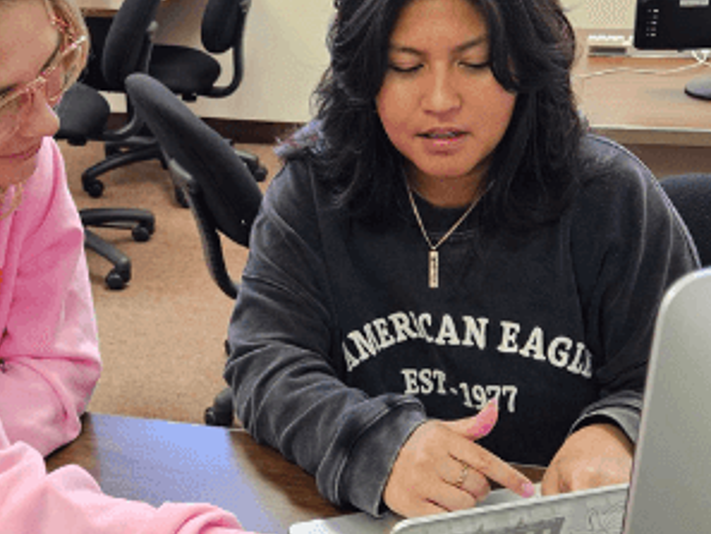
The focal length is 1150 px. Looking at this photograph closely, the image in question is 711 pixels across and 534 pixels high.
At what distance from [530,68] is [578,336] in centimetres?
28

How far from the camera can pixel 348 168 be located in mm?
1225

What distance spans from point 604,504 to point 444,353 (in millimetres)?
554

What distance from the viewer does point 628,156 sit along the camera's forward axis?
1.26 metres

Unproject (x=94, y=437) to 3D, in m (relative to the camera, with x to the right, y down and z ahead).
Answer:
(-0.26, 0.17, 1.11)

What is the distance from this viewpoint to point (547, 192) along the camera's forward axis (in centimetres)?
120

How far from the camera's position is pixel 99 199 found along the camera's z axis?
156 inches

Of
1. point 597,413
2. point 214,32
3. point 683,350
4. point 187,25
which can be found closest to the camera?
point 683,350

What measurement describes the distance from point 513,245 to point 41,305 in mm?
492

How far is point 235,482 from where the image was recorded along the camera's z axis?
1031mm

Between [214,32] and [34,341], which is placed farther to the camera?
[214,32]

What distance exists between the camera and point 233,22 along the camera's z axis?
12.9 ft

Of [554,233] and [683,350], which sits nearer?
[683,350]

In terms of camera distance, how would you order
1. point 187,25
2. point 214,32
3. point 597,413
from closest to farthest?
1. point 597,413
2. point 214,32
3. point 187,25

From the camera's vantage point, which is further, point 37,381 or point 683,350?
point 37,381

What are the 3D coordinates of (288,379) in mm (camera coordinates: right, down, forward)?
(-66, 109, 1116)

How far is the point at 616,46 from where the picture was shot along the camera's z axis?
300 cm

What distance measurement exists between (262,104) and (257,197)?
2.53m

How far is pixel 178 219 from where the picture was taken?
3.83 meters

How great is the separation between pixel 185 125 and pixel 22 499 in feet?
4.57

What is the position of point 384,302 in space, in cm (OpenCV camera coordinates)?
(3, 4, 124)

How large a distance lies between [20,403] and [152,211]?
278 cm

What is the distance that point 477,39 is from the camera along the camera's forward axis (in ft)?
3.71
